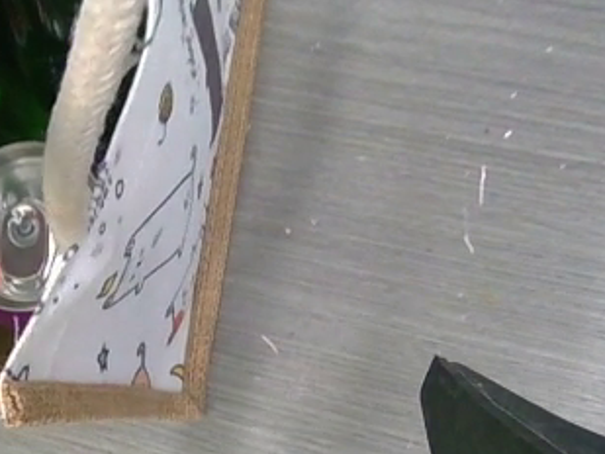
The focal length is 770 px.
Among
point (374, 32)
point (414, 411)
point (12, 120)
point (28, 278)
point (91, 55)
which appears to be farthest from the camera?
point (374, 32)

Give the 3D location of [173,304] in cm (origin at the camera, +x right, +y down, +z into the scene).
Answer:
(-5.1, 3.0, 29.7)

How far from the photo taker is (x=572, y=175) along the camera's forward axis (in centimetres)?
34.4

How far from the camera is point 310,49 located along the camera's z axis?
0.362 meters

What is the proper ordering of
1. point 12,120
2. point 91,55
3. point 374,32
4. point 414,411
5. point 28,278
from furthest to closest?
1. point 374,32
2. point 414,411
3. point 12,120
4. point 28,278
5. point 91,55

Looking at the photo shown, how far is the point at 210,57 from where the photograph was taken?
29.2 cm

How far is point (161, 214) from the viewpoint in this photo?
23.9 centimetres

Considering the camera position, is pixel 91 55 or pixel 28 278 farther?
pixel 28 278

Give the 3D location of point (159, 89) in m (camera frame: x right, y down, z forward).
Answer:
(-0.039, -0.037, 0.209)

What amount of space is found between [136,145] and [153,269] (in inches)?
2.66

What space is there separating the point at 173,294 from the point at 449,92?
0.506 feet

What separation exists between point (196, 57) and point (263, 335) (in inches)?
5.15

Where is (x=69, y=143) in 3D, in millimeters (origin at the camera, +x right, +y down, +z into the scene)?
(-44, -16, 143)

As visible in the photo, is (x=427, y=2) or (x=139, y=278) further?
(x=427, y=2)

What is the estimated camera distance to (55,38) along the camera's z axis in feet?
0.752

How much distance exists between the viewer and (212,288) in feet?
1.109

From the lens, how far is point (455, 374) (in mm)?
137

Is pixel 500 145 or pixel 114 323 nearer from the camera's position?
pixel 114 323

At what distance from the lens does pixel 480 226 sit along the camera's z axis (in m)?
0.341

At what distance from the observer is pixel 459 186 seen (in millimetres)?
345

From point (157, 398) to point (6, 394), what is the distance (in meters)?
0.132

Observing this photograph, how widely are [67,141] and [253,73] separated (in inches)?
8.86
